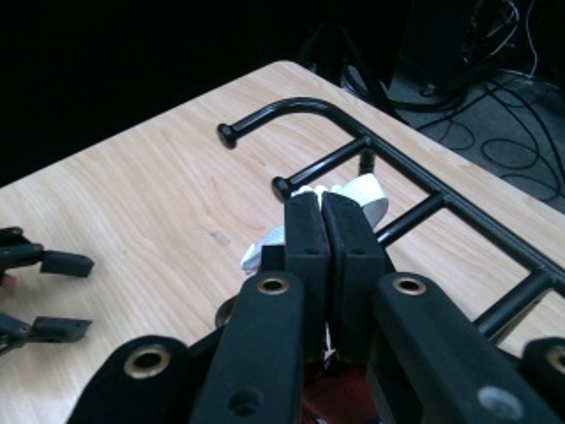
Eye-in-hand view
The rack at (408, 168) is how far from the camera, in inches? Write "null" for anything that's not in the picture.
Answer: 6.3 inches
